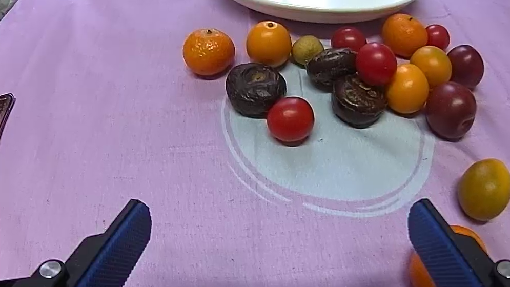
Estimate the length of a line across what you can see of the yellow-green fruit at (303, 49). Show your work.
Physical span ~ 2.7 cm
Edges: (292, 59), (318, 38)
Span in the image = sqrt((318 - 292)**2 + (59 - 38)**2) = 33 px
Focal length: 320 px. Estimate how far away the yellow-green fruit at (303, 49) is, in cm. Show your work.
Distance from the camera = focal length * physical span / span in the image = 320 * 2.7 / 33 = 26.2 cm
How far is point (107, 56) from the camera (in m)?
0.277
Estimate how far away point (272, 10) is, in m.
0.275
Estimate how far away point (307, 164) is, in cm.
20.5
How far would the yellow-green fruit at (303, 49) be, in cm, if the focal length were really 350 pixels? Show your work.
Distance from the camera = focal length * physical span / span in the image = 350 * 2.7 / 33 = 28.6 cm
